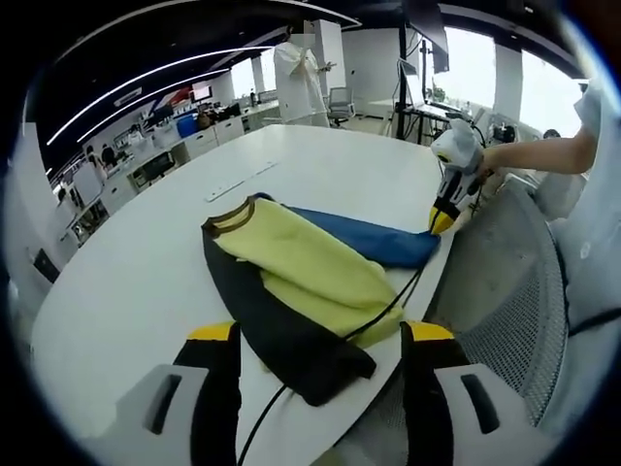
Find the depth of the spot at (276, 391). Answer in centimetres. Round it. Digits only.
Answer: 19
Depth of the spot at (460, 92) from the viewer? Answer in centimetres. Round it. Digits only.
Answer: 215
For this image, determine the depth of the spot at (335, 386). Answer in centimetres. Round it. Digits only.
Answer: 18
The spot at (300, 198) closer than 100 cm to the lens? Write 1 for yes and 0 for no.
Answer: 1
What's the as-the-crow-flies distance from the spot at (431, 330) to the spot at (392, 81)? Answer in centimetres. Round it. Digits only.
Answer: 507
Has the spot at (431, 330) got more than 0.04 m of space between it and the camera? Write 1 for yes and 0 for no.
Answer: 1
